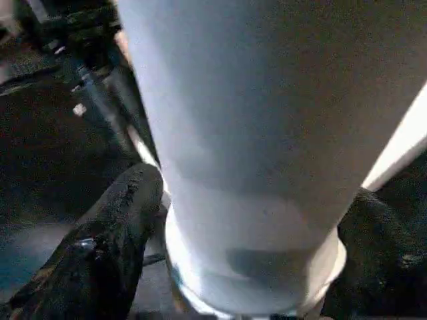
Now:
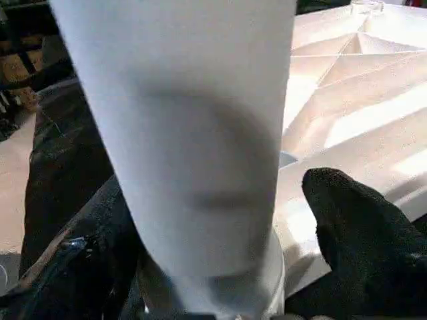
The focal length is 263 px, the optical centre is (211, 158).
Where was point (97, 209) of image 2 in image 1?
on the gripper
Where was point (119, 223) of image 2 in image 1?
on the gripper
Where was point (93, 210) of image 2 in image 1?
on the gripper
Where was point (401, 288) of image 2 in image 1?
on the gripper
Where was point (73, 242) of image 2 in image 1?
on the gripper
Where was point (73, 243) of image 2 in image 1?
on the gripper
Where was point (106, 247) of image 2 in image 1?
on the gripper
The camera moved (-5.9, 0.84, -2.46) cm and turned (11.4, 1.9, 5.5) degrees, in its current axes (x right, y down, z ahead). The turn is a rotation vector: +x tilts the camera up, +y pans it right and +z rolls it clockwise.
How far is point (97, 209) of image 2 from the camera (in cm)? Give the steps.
Same point in image 1: it moves with the camera, so can't triangulate
Depth by eye ≈ 7.2 cm
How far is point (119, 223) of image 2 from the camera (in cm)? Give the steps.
Same point in image 1: it moves with the camera, so can't triangulate
Depth by eye ≈ 7.1 cm
